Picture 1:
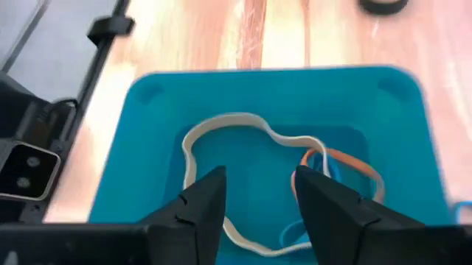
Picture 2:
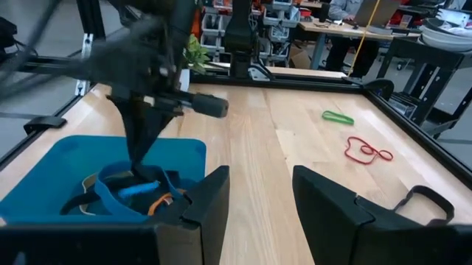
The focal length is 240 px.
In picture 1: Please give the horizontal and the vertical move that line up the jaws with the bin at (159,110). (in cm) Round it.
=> 7cm left; 1cm up
